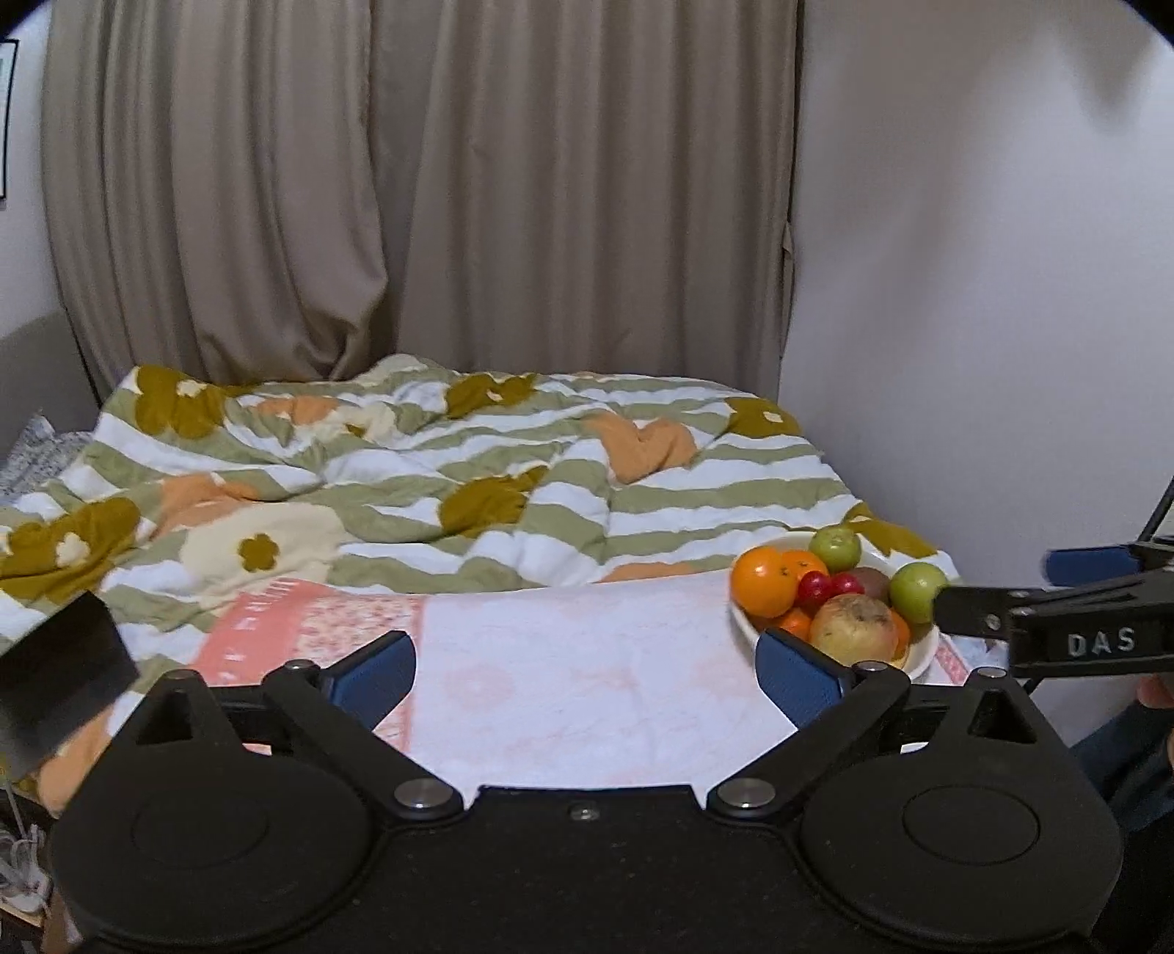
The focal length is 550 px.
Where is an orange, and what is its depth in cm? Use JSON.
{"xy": [764, 584], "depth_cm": 40.5}
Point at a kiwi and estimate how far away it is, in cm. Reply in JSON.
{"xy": [874, 581], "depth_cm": 44.3}
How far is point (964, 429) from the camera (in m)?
0.84
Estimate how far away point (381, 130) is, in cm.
106.4
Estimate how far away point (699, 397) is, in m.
1.32
